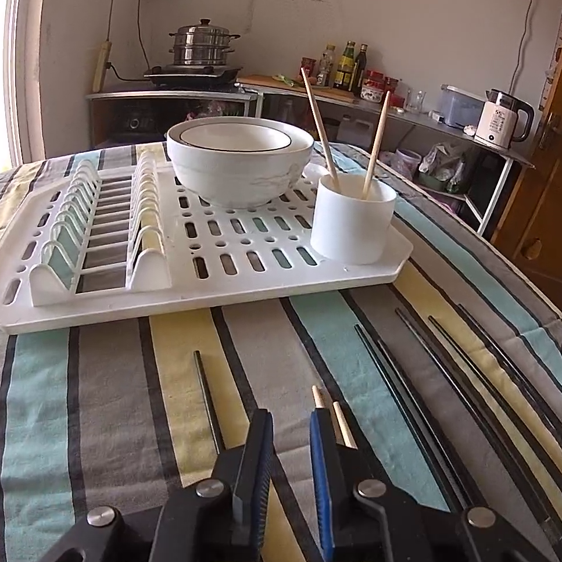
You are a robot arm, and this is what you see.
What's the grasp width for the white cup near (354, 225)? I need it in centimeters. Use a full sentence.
The real-world width of the white cup near (354, 225) is close to 6.4 cm.

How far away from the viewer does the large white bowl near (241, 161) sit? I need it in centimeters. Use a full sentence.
Measured from the camera, the large white bowl near (241, 161) is 29.0 cm away.

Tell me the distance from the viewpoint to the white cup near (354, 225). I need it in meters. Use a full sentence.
The white cup near (354, 225) lies at roughly 0.277 m from the camera.

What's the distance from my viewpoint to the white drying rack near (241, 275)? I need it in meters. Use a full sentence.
The z-distance from the camera to the white drying rack near (241, 275) is 0.273 m.

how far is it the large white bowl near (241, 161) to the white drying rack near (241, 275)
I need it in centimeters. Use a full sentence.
The distance from the large white bowl near (241, 161) to the white drying rack near (241, 275) is 10.8 cm.

